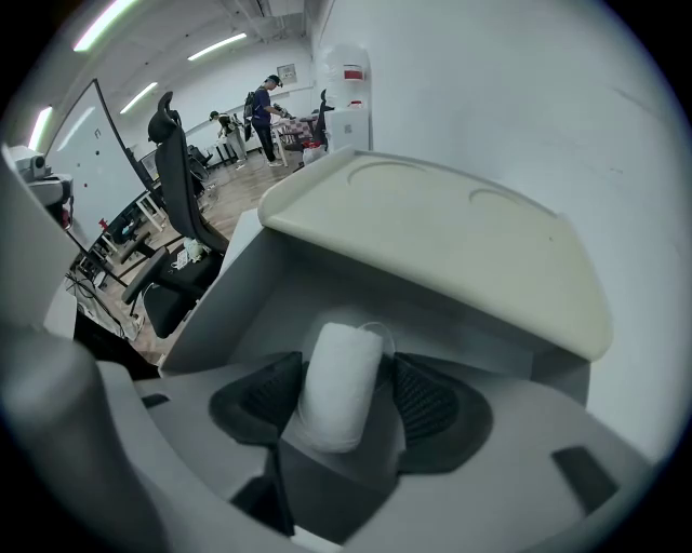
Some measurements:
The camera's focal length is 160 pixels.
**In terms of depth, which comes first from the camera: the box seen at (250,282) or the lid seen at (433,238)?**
The lid.

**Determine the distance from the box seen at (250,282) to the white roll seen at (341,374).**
89 mm.

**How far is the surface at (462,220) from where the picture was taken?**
73 mm.

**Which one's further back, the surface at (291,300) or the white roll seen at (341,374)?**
The surface at (291,300).

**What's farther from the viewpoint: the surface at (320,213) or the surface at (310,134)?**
The surface at (310,134).

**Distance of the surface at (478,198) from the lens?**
85 mm.

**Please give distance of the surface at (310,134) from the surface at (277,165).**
939 mm.

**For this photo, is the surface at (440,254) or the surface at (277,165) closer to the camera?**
The surface at (440,254).

